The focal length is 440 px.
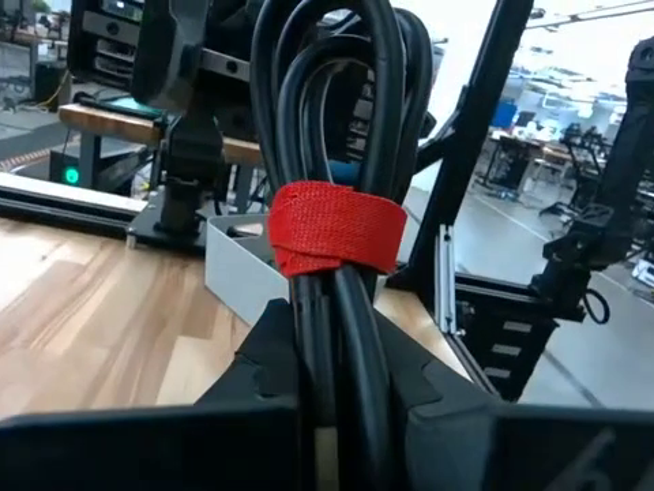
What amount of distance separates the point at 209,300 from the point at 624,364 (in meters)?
3.121

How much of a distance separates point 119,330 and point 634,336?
3.796 meters

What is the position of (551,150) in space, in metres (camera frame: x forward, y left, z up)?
(4.898, -2.391, 1.014)

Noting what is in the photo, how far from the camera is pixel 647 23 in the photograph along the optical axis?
435.6 centimetres

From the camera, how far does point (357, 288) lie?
84 millimetres

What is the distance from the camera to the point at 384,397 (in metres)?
0.067

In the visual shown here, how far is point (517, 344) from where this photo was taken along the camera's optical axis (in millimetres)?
732

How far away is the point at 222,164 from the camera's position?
1.941 ft

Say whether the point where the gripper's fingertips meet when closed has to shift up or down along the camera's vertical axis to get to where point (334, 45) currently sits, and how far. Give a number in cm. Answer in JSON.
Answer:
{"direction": "up", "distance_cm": 6.5}

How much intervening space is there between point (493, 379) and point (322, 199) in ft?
2.473

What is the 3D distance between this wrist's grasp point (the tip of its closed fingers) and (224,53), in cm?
16.5

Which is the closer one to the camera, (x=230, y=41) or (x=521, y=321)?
(x=230, y=41)

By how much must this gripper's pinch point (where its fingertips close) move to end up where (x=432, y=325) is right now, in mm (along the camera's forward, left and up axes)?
(491, -138, -87)

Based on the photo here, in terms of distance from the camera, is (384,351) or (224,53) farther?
(224,53)

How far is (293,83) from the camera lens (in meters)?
0.098

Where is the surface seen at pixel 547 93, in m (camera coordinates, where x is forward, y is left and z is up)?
(4.760, -2.283, 1.584)

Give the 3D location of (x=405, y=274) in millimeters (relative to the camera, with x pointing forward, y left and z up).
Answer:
(678, -117, -44)

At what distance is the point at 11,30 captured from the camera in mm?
4300

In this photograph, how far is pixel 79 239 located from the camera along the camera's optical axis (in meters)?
0.580

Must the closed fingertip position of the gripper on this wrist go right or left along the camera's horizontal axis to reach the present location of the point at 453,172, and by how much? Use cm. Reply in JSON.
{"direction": "right", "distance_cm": 17.0}

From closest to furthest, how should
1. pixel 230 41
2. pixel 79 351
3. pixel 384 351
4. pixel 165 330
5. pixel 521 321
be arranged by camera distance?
pixel 384 351 → pixel 230 41 → pixel 79 351 → pixel 165 330 → pixel 521 321

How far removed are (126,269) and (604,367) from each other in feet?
9.804

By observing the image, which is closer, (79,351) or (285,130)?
(285,130)

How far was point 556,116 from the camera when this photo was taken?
4790mm

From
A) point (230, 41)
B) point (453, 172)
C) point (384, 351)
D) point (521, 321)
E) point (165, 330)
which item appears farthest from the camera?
point (521, 321)

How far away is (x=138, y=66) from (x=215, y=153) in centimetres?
38.5

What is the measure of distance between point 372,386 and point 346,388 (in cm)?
1.1
